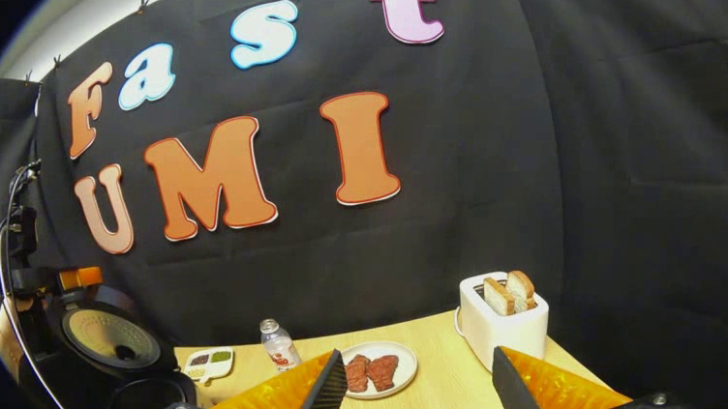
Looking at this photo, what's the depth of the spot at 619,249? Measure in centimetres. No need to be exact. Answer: 57
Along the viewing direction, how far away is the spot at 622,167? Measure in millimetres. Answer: 540
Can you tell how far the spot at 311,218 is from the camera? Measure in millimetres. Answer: 783
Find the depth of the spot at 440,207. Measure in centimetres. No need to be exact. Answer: 79
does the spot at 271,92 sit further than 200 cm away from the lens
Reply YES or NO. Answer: NO
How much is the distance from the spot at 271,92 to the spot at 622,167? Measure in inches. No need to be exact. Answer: 35
